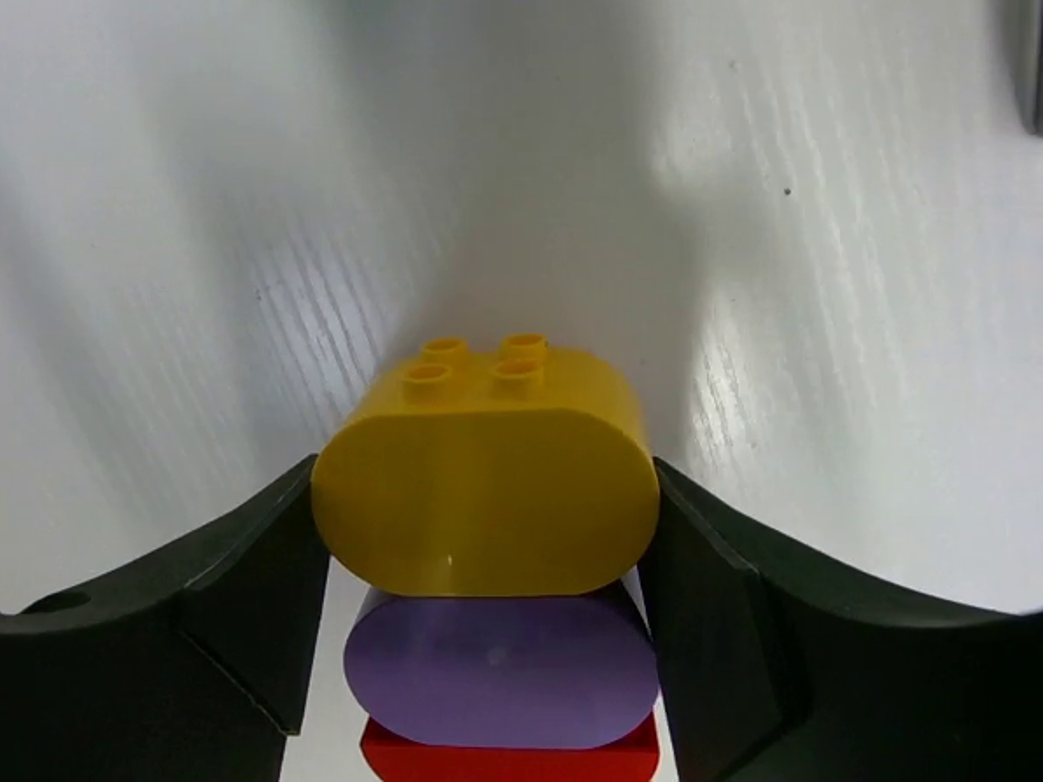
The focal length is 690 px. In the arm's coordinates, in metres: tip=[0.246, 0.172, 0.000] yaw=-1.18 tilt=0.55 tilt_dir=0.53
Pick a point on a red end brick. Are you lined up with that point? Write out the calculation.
Red end brick: pixel (510, 756)
Going straight down, the gripper lands at: (482, 470)
Offset right in the picture: about 0.008 m
Offset up in the picture: about -0.049 m
Picture right, in the arm's axes = (cos(yaw), sin(yaw)) = (cos(-1.18), sin(-1.18)) = (0.381, -0.925)
Picture up, in the arm's axes = (-sin(yaw), cos(yaw)) = (0.925, 0.381)
Move = offset right * picture right + offset up * picture up = 0.008 * (0.381, -0.925) + (-0.049) * (0.925, 0.381) = (-0.042, -0.026) m
New position = tip + move = (0.246, 0.172) + (-0.042, -0.026) = (0.204, 0.146) m
Length of the move = sqrt((-0.042)^2 + (-0.026)^2) = 0.049 m
Lined up (within 0.02 m)? 0.049 >= 0.02, so no
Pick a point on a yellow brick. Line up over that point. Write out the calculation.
Yellow brick: pixel (483, 469)
Going straight down, the gripper lands at: (482, 470)
Offset right in the picture: about 0.003 m
Offset up in the picture: about 0.015 m
Picture right, in the arm's axes = (cos(yaw), sin(yaw)) = (cos(-1.18), sin(-1.18)) = (0.381, -0.925)
Picture up, in the arm's axes = (-sin(yaw), cos(yaw)) = (0.925, 0.381)
Move = offset right * picture right + offset up * picture up = 0.003 * (0.381, -0.925) + 0.015 * (0.925, 0.381) = (0.015, 0.003) m
New position = tip + move = (0.246, 0.172) + (0.015, 0.003) = (0.261, 0.175) m
Length of the move = sqrt(0.015^2 + 0.003^2) = 0.015 m
Lined up to begin with (within 0.02 m)? 0.015 < 0.02, so yes
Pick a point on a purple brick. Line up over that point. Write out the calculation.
Purple brick: pixel (501, 667)
Going straight down, the gripper lands at: (482, 470)
Offset right in the picture: about 0.006 m
Offset up in the picture: about -0.024 m
Picture right, in the arm's axes = (cos(yaw), sin(yaw)) = (cos(-1.18), sin(-1.18)) = (0.381, -0.925)
Picture up, in the arm's axes = (-sin(yaw), cos(yaw)) = (0.925, 0.381)
Move = offset right * picture right + offset up * picture up = 0.006 * (0.381, -0.925) + (-0.024) * (0.925, 0.381) = (-0.020, -0.015) m
New position = tip + move = (0.246, 0.172) + (-0.020, -0.015) = (0.226, 0.157) m
Length of the move = sqrt((-0.020)^2 + (-0.015)^2) = 0.025 m
Lined up to begin with (within 0.02 m)? 0.025 >= 0.02, so no
